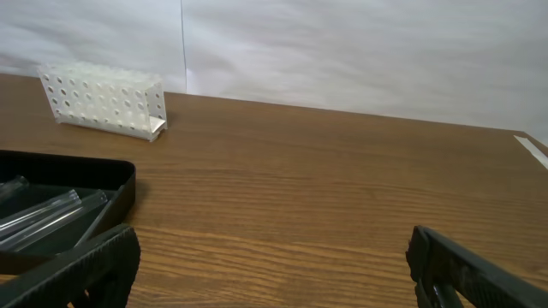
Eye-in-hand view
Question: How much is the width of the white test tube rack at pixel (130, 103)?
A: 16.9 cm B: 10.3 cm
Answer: B: 10.3 cm

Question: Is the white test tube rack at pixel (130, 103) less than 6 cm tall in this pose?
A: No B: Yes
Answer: A: No

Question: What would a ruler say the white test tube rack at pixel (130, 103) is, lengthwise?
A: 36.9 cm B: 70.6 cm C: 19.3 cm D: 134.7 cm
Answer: C: 19.3 cm

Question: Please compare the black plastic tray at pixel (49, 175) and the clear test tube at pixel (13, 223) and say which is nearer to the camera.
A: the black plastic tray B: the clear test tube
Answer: B: the clear test tube

